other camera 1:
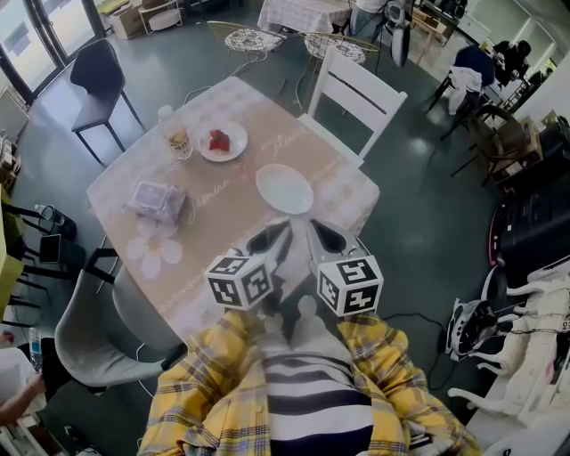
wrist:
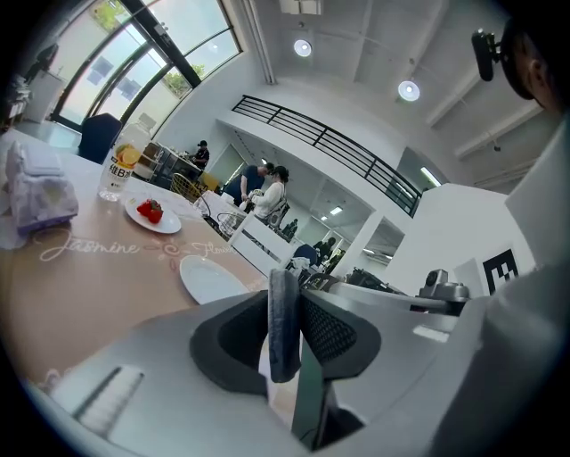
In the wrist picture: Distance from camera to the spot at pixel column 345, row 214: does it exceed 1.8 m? Yes
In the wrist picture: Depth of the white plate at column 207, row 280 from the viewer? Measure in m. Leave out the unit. 0.22
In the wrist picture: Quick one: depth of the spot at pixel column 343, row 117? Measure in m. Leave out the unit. 2.87
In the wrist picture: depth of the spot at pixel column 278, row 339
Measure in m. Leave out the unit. 0.08
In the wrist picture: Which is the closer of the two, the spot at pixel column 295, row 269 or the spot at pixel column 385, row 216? spot at pixel column 295, row 269
